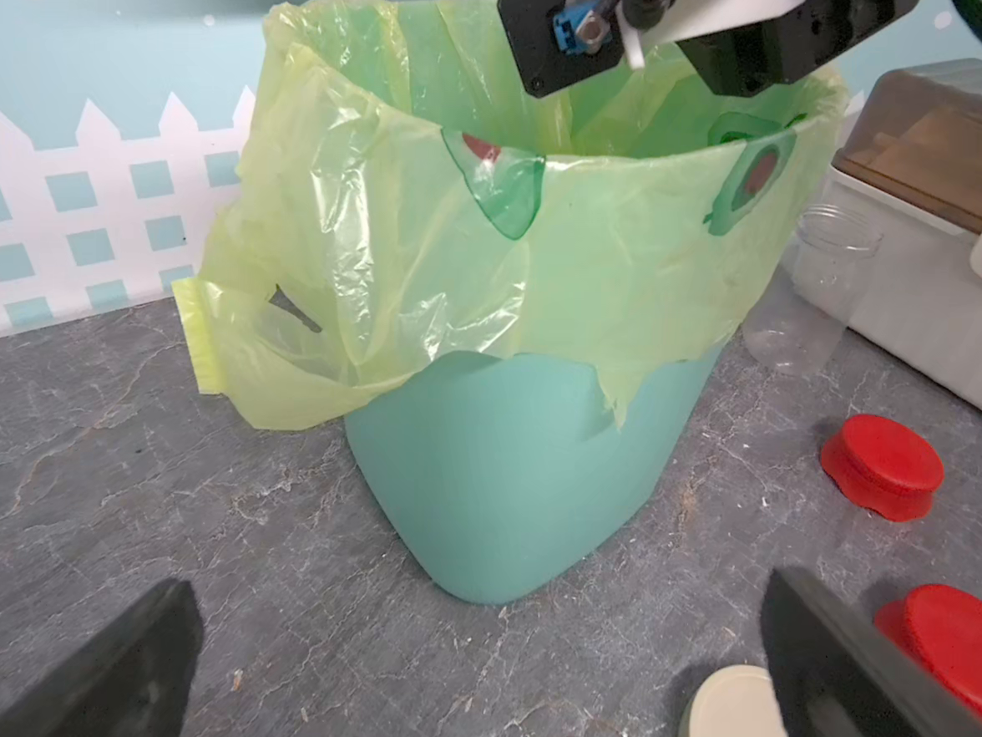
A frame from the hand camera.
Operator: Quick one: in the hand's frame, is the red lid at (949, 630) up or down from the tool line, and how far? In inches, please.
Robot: 7.7 inches down
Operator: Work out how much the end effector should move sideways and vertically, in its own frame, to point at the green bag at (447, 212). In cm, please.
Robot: 0.8 centimetres to the left / 3.7 centimetres up
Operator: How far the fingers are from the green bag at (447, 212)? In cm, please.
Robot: 9.6 centimetres
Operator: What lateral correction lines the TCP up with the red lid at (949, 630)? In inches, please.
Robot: 9.9 inches to the right
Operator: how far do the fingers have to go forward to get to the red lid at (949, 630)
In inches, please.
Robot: 5.0 inches
